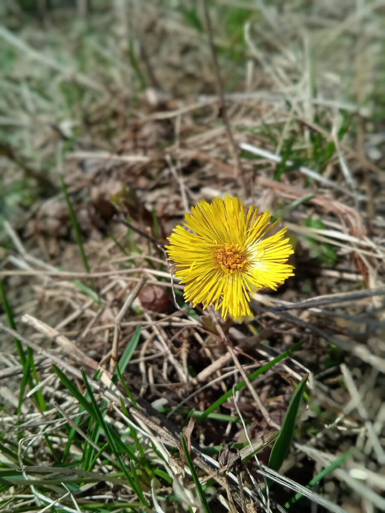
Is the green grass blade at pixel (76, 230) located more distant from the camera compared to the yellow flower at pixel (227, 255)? Yes
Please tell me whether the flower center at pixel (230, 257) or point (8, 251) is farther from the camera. Point (8, 251)
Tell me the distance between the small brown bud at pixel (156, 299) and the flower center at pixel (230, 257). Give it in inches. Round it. 1 inch
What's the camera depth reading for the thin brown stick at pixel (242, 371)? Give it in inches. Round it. 5 inches
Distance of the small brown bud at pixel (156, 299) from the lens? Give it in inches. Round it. 5 inches
